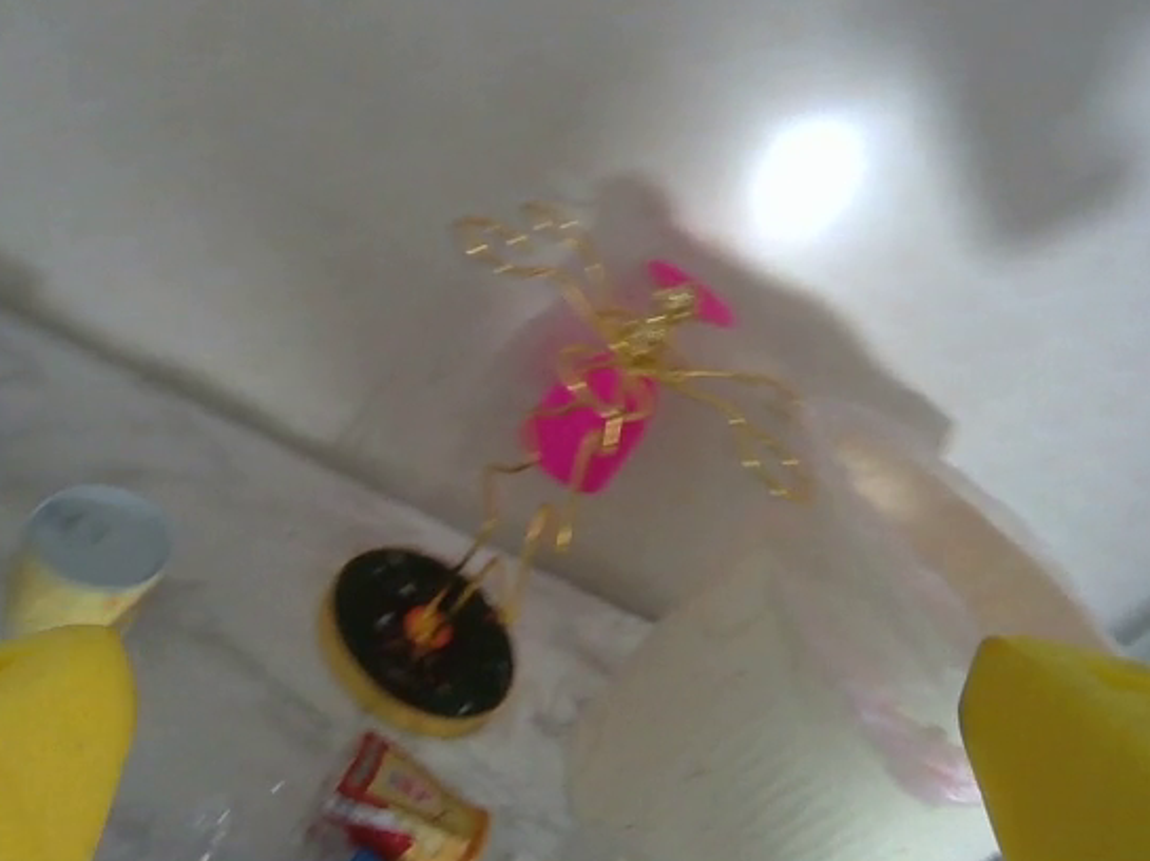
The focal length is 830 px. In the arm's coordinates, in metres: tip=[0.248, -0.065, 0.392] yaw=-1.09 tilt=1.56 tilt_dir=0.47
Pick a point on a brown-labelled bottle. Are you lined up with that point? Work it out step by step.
Brown-labelled bottle: at (404, 817)
Where the gripper would land, going straight down: below the picture
Offset right in the picture ≈ 0.117 m
Offset up in the picture ≈ 0.205 m
Picture right, in the arm's axes = (cos(yaw), sin(yaw)) = (cos(-1.09), sin(-1.09)) = (0.462, -0.887)
Picture up, in the arm's axes = (-sin(yaw), cos(yaw)) = (0.887, 0.462)
Move = offset right × picture right + offset up × picture up = 0.117 × (0.462, -0.887) + 0.205 × (0.887, 0.462) = (0.236, -0.009) m
New position = tip + move = (0.248, -0.065) + (0.236, -0.009) = (0.484, -0.074) m
Distance to move = √(0.236² + (-0.009)²) = 0.236 m
Lined up (within 0.02 m)? 0.236 ≥ 0.02, so no
